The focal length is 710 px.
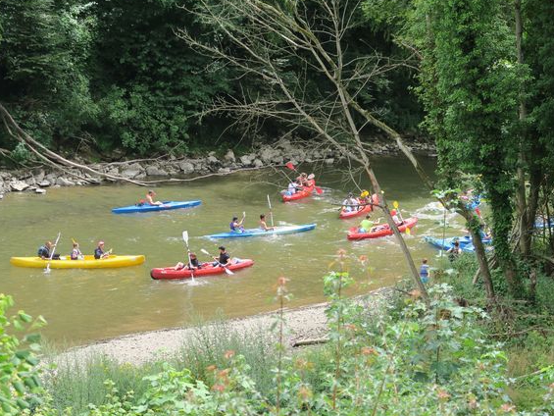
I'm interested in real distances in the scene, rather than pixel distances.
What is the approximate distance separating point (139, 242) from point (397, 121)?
1879 cm

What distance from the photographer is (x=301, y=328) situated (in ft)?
42.2

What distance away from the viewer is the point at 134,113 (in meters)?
29.3

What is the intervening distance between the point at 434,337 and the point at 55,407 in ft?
14.5

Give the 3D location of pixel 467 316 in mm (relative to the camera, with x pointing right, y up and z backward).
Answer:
(1446, -824, -5426)

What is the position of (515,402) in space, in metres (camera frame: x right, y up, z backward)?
(2.56, -2.09, -7.68)

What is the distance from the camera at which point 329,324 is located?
174 inches

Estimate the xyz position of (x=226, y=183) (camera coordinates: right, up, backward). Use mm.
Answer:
(-1958, 941, -27917)

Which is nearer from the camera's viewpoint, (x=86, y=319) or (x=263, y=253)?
(x=86, y=319)

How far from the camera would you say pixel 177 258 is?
1869 cm

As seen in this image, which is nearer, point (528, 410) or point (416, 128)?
point (528, 410)

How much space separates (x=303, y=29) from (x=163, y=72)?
21439 millimetres

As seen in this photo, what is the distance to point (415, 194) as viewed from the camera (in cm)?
2678

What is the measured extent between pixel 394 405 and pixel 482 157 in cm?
720

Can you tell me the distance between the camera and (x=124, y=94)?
30538 mm

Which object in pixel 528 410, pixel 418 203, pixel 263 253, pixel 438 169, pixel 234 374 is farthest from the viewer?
pixel 418 203

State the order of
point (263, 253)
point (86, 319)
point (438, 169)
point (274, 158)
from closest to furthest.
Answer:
point (438, 169) < point (86, 319) < point (263, 253) < point (274, 158)

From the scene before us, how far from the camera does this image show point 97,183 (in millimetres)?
26804

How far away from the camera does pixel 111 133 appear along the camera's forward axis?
29858mm

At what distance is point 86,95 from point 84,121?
1.23 meters

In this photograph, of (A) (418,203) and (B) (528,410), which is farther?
(A) (418,203)

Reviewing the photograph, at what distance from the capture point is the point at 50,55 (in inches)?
1042

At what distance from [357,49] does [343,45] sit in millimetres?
660
